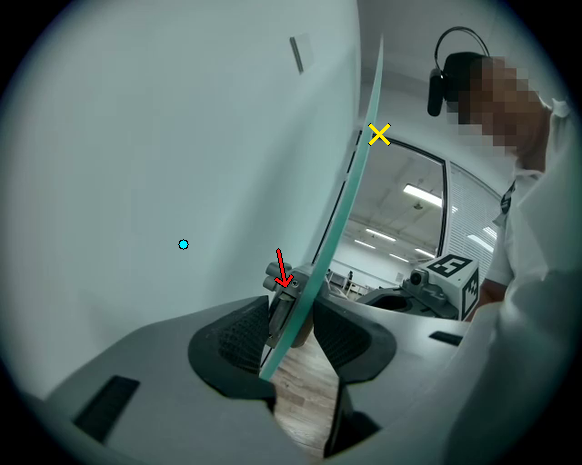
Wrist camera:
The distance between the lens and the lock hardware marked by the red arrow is 3.6 in.
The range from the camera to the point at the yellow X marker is 36.6 in.
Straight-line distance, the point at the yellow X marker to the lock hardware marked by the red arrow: 57.3 in.
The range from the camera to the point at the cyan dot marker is 5.9 in.
